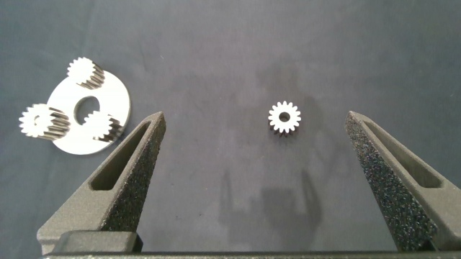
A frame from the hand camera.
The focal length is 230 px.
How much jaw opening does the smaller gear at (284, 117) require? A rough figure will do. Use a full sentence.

The width across the smaller gear at (284, 117) works out to 4 cm.

